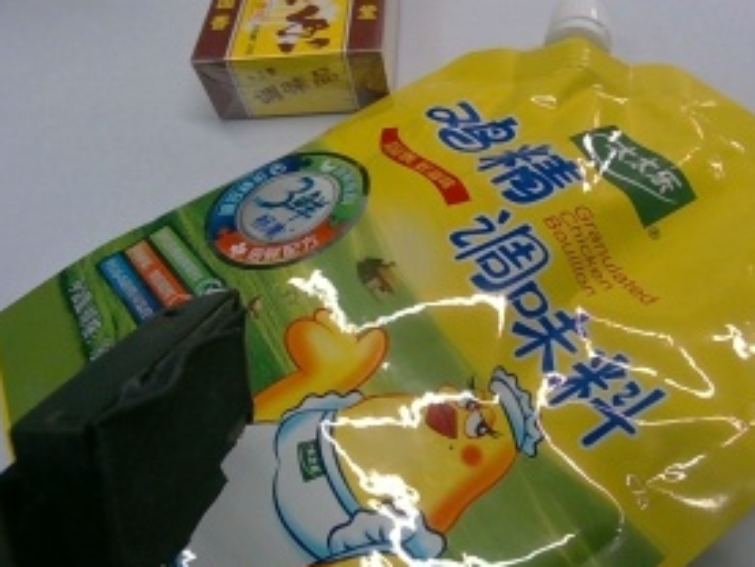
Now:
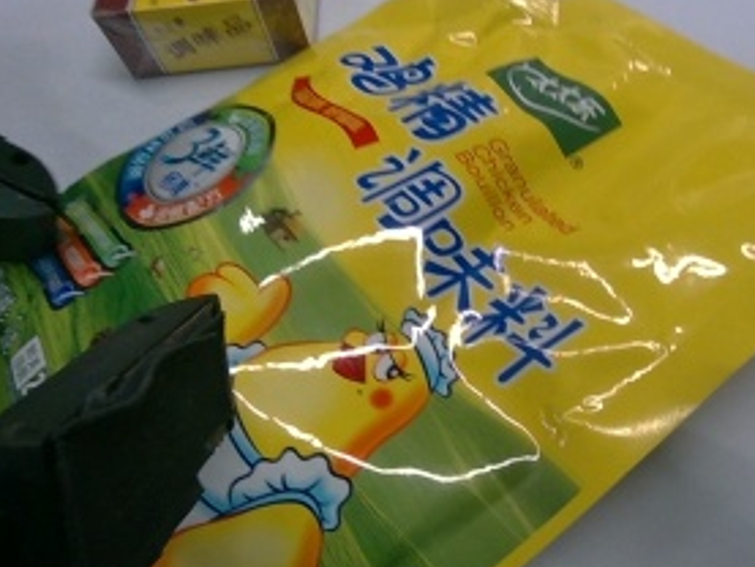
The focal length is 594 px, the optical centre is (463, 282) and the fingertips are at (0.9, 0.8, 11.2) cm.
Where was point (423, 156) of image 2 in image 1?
[513, 218]
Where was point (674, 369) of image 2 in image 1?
[754, 444]
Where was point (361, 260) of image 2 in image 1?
[454, 317]
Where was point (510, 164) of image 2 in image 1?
[594, 232]
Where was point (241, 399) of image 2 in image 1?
[337, 447]
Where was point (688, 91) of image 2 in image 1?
out of view
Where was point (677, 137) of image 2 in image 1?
[751, 214]
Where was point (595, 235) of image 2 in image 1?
[675, 307]
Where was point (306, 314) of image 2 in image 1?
[402, 367]
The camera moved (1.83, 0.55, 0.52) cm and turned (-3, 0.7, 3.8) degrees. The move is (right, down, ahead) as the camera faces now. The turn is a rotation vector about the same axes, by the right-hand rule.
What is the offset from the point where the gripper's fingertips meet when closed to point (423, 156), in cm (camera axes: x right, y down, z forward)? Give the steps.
Match in image 1: (513, 218)
Lens distortion: small
Corrected for the turn = (513, 218) rotated by (3, -0.7, -3.8) degrees = (501, 183)
Parallax in x = 501 - 423 = 78 px
Pixels from centre = 501 - 463 = 38 px
Depth = (focal length * move right - pixels from centre * move ahead) / parallax = (594 * 1.83 - 38 * 0.52) / 78 = (1087.02 - 19.76) / 78 = 1067.26 / 78 = 13.7 cm
Right of the camera = (x - centre x) * depth / focal length = (423 - 463) * 13.7 / 594 = -0.9 cm
Down from the camera = (y - centre y) * depth / focal length = (156 - 282) * 13.7 / 594 = -2.9 cm
From the fingertips = (right, down, depth) - fingertips = (-0.9, -2.9, 13.7) - (0.9, 0.8, 11.2) = (-1.8, -3.7, 2.5) cm
Would closing now pinch that exact spot? no
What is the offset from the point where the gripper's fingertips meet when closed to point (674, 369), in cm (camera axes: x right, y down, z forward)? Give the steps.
Match in image 1: (754, 444)
Lens distortion: small
Corrected for the turn = (754, 444) rotated by (3, -0.7, -3.8) degrees = (751, 391)
Parallax in x = 751 - 674 = 77 px
Pixels from centre = 751 - 463 = 288 px
Depth = (focal length * move right - pixels from centre * move ahead) / parallax = (594 * 1.83 - 288 * 0.52) / 77 = (1087.02 - 149.76) / 77 = 937.26 / 77 = 12.2 cm
Right of the camera = (x - centre x) * depth / focal length = (674 - 463) * 12.2 / 594 = 4.3 cm
Down from the camera = (y - centre y) * depth / focal length = (369 - 282) * 12.2 / 594 = 1.8 cm
From the fingertips = (right, down, depth) - fingertips = (4.3, 1.8, 12.2) - (0.9, 0.8, 11.2) = (3.4, 1.0, 1.0) cm
Would closing now pinch that exact spot? maybe
